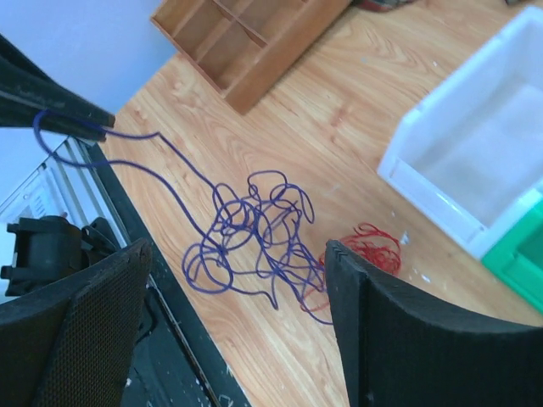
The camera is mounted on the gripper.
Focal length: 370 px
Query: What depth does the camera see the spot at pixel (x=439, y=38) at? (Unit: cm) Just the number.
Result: 42.8
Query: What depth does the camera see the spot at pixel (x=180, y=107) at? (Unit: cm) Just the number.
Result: 55.9
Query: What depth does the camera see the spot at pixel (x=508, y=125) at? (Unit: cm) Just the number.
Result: 36.6
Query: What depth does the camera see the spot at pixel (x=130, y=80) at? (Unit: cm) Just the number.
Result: 64.6
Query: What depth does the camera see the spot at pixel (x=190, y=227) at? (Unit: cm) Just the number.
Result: 47.1
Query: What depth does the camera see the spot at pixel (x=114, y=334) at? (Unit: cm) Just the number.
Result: 10.7
